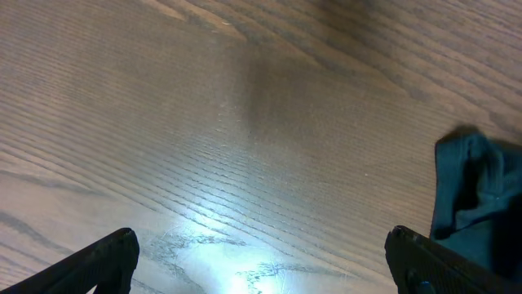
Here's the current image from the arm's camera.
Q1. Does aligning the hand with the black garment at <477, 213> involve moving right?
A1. yes

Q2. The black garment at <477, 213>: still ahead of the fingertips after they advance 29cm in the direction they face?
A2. no

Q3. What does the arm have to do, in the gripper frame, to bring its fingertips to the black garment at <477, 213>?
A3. right by 20.6cm, down by 9.6cm, forward by 12.8cm

